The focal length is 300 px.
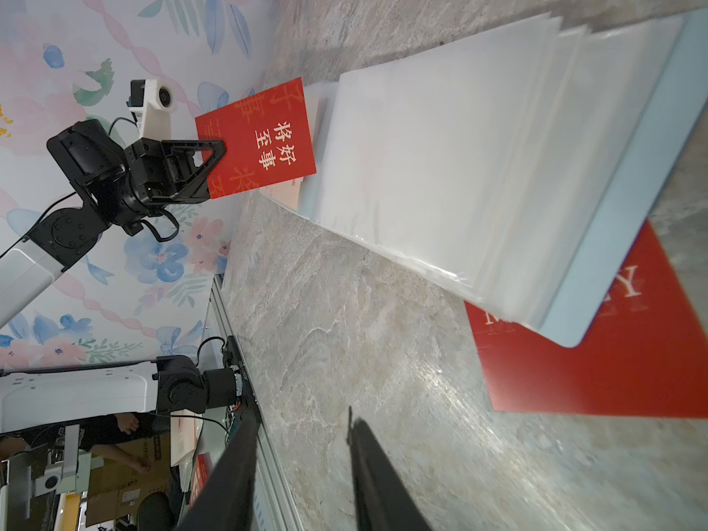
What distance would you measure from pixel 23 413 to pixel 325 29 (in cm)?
61.2

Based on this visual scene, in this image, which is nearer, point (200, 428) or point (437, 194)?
point (437, 194)

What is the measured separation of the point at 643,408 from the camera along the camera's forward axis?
156mm

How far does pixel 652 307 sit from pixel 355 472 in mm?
154

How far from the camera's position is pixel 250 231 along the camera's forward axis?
55.5 centimetres

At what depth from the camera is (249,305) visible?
1.761 feet

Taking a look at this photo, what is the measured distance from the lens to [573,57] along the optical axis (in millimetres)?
182

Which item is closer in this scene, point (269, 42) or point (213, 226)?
point (269, 42)

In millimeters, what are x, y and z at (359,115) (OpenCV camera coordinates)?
(2, -134, 287)

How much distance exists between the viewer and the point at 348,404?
306 mm

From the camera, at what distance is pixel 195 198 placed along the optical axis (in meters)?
0.366

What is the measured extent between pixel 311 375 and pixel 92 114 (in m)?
0.567

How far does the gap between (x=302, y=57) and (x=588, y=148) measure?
395 mm

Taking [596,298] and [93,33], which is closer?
[596,298]

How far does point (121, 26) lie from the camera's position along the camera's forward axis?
1.449ft

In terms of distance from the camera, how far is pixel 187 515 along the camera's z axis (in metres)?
0.056

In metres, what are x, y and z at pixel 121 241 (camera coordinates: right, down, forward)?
(-0.513, -0.049, 0.584)

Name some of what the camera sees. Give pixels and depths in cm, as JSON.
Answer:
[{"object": "MONEY card", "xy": [615, 368], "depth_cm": 16.3}]
